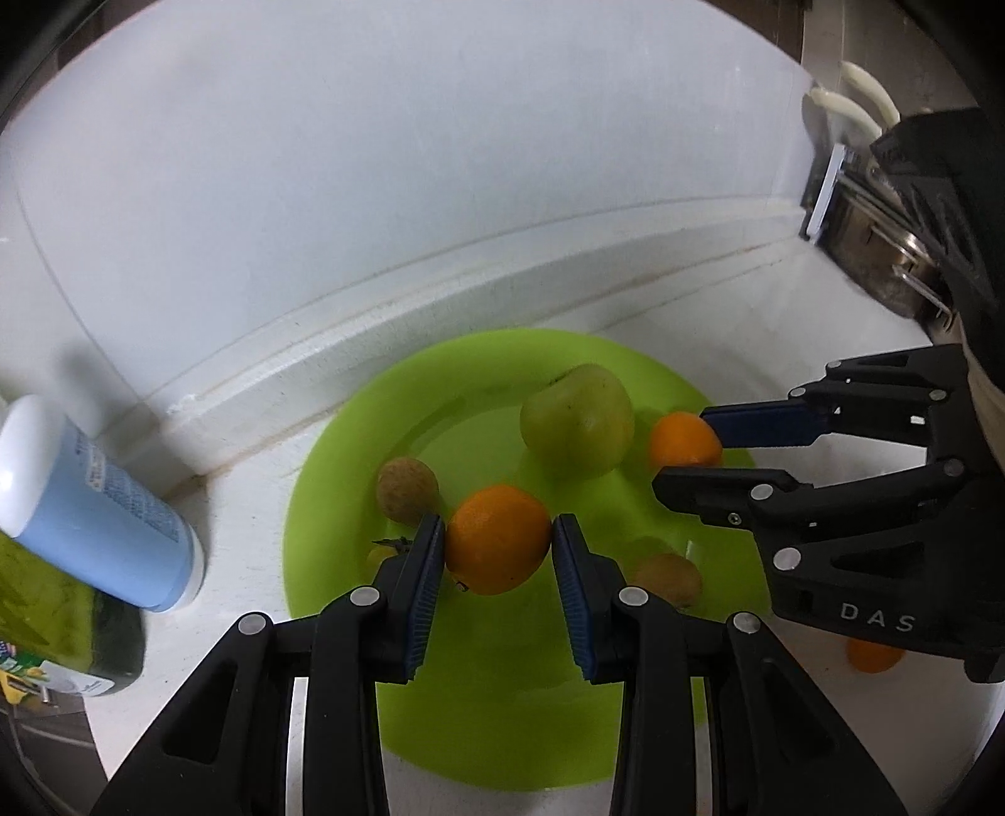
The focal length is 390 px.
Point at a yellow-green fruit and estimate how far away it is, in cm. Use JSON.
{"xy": [577, 423], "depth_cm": 14.6}
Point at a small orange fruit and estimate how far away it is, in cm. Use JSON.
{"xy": [500, 528], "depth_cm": 10.8}
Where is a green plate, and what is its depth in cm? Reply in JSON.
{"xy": [500, 709], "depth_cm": 11.4}
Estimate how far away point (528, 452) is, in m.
0.184
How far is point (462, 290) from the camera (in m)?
0.203
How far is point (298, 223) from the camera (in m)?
0.140
